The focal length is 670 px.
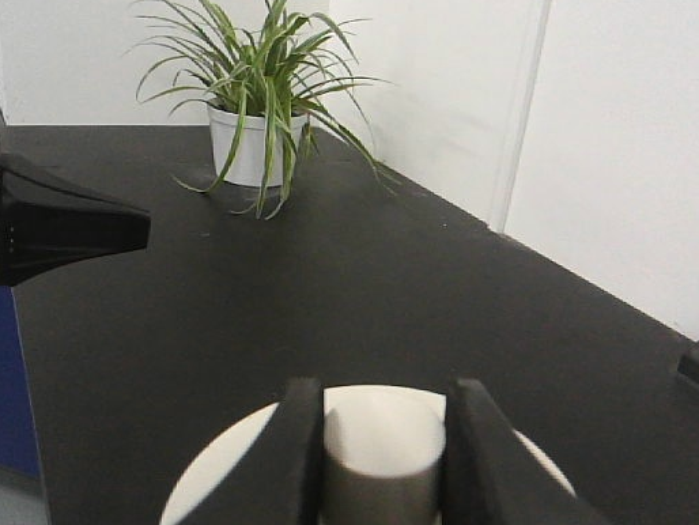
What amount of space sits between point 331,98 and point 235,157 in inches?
20.79

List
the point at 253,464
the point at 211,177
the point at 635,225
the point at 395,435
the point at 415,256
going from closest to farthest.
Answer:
the point at 253,464 < the point at 395,435 < the point at 635,225 < the point at 415,256 < the point at 211,177

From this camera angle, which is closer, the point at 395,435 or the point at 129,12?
the point at 395,435

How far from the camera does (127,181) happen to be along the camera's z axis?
45.92 inches

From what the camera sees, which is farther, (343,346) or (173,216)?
(173,216)

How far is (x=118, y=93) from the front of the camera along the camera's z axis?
147.2 cm

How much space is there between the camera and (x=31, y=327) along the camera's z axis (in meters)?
0.72

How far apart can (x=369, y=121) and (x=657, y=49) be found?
0.76 m

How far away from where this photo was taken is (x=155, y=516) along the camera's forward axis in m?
0.50

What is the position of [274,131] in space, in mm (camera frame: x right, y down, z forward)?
(-118, -207, 1068)

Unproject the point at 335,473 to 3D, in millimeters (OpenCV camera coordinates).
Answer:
(-2, 34, 107)

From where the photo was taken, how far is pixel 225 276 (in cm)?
87.1

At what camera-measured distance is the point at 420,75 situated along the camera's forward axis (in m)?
1.31

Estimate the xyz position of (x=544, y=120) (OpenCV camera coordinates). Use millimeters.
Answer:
(303, -221, 1030)

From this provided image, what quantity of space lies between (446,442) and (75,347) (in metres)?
0.65

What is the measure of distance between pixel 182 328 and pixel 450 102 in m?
0.72

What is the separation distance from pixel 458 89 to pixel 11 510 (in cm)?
128.6

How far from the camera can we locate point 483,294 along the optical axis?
89.8cm

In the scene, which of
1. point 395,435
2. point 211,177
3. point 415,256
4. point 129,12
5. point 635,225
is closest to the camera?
point 395,435

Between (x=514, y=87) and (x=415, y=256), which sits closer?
(x=415, y=256)

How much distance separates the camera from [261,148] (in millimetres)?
1170

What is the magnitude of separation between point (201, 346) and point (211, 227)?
33.7 centimetres

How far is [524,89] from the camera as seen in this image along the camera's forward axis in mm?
1058
